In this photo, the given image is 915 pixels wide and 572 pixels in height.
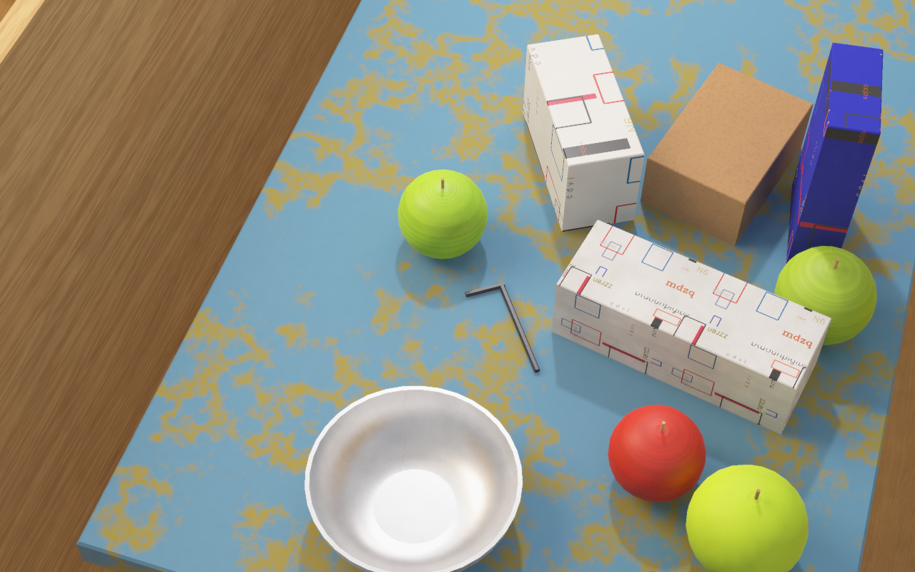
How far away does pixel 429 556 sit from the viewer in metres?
1.05

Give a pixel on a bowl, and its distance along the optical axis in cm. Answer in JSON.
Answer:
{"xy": [413, 481], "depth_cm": 108.8}

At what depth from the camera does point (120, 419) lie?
1.48 meters

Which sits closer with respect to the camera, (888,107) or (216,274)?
(888,107)

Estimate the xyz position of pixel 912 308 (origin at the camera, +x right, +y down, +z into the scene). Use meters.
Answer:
(0.667, 0.033, 2.226)

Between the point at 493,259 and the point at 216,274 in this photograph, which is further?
the point at 216,274

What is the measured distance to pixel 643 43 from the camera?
1.36m

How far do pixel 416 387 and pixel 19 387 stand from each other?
367 mm

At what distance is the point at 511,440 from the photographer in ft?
3.48

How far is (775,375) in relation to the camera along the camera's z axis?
107.4cm

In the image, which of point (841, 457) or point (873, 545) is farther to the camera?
point (873, 545)

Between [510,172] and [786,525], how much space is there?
406 mm

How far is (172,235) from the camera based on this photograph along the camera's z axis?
148.8 centimetres

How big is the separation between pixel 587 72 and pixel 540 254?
0.15 metres

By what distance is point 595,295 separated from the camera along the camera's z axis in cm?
111.4

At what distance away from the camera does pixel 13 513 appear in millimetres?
1298

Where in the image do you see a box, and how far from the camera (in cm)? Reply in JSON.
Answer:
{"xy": [582, 132], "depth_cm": 118.3}

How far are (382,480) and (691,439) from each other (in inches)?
8.71

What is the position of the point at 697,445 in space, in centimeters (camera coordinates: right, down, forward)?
(16.6, 11.0, 105.1)
